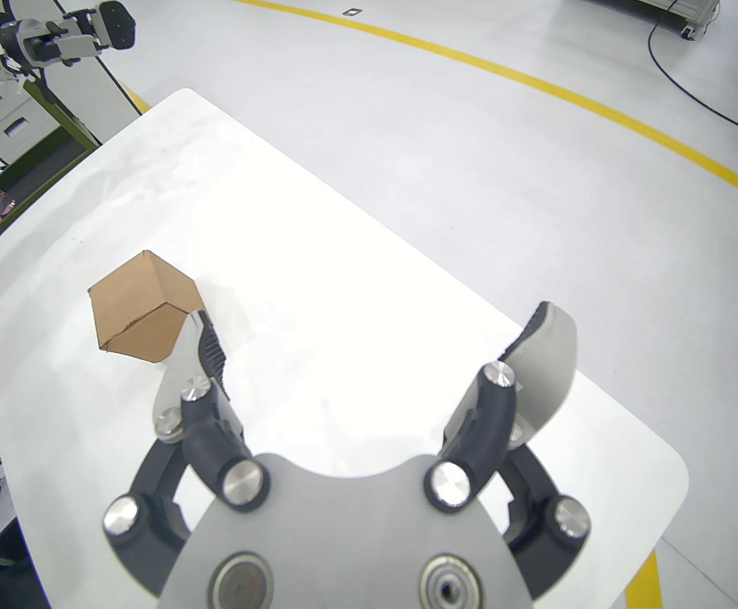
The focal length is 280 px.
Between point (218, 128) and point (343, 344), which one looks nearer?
point (343, 344)

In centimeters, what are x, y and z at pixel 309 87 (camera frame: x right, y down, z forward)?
(-30.4, -116.9, 156.0)

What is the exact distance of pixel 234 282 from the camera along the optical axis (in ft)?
1.189

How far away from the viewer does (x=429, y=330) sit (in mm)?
303

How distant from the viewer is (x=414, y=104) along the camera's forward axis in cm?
141.3

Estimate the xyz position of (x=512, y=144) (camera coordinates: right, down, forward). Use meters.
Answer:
(0.690, -0.660, 1.222)

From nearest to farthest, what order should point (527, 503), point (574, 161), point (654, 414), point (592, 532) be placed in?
point (527, 503) → point (592, 532) → point (654, 414) → point (574, 161)

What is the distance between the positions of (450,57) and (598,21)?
3.970ft

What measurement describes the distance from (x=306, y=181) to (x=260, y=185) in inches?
2.85

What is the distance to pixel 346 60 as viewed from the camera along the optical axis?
162.1 cm

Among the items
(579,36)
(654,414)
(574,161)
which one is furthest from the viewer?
(579,36)

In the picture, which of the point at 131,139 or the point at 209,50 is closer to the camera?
the point at 131,139

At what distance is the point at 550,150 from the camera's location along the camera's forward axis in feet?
3.886

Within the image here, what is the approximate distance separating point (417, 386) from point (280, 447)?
155mm

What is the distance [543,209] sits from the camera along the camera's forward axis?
41.61 inches

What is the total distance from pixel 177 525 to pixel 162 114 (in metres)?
0.711

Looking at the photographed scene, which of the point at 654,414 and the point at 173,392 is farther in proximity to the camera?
the point at 654,414

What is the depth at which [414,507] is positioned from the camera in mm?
53

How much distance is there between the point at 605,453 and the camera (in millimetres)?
233

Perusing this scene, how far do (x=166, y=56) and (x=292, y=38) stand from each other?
83.1cm

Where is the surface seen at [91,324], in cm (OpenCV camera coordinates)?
(-38.2, 5.2, 36.7)

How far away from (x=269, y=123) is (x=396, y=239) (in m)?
1.470

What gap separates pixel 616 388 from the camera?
30.11 inches
